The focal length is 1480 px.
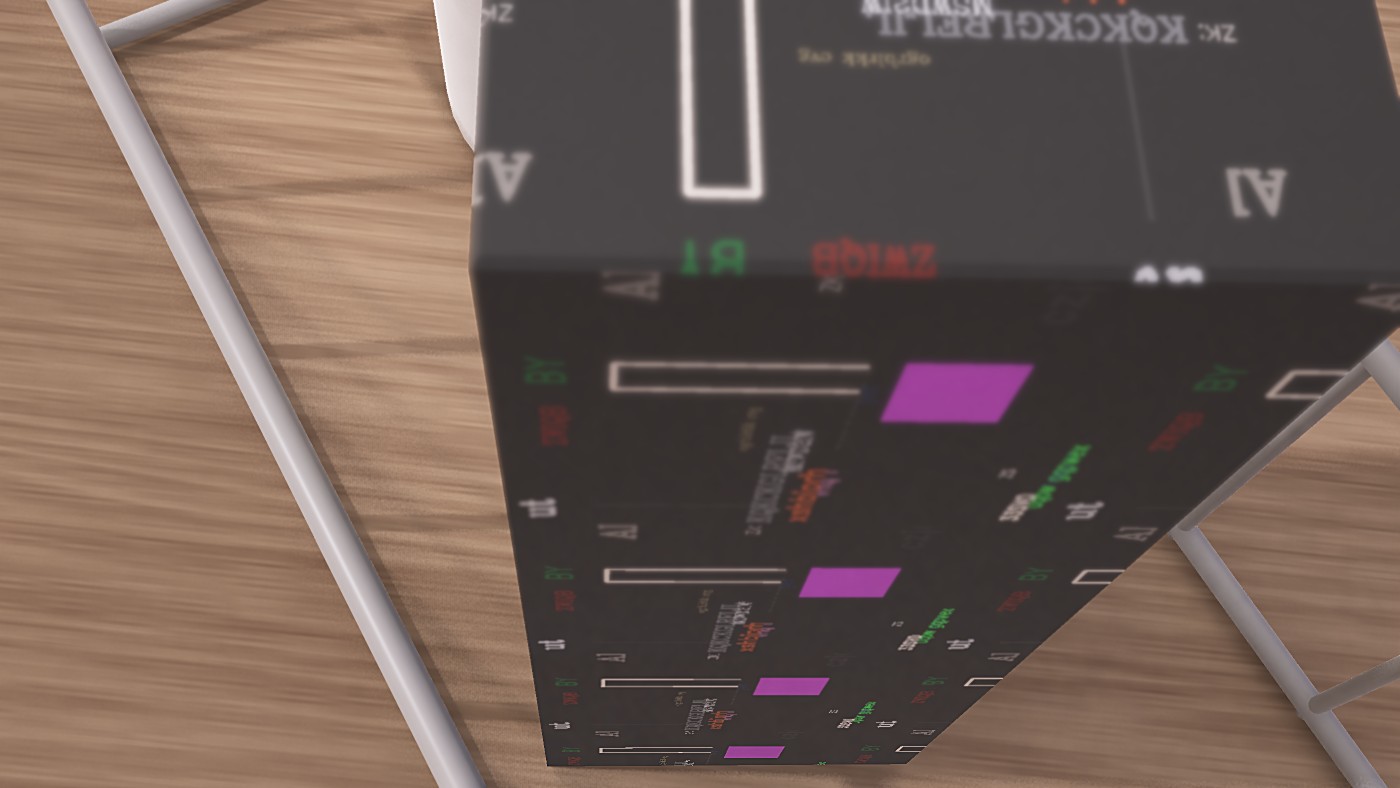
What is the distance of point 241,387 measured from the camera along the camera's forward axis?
0.228 metres

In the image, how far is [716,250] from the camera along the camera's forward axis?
0.356 feet

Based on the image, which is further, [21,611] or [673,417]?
[21,611]

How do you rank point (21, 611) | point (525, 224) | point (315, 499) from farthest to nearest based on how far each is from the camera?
point (21, 611)
point (315, 499)
point (525, 224)

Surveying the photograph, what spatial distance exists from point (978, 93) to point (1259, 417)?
0.044 m

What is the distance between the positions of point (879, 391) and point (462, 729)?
0.649ft

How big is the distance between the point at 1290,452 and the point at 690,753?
0.518 ft

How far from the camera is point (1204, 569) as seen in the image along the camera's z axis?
32.2 cm

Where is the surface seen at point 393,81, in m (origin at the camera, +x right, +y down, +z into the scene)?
(-0.076, -0.077, 0.365)

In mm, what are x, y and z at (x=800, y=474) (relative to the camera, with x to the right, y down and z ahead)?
(10, 8, 148)

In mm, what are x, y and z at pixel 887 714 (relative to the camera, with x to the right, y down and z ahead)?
(33, 56, 258)

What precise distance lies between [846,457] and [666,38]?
47 mm

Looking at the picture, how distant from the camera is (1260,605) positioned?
1.067 ft

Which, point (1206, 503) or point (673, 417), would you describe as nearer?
point (673, 417)

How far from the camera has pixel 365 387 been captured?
33.2 cm

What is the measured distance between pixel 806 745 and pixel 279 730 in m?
0.107

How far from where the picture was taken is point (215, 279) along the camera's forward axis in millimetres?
234

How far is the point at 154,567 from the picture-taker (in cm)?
31.2

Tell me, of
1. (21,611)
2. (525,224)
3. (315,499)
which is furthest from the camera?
(21,611)

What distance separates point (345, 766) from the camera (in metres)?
0.298

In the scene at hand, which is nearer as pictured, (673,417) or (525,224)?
(525,224)

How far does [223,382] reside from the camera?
330 mm
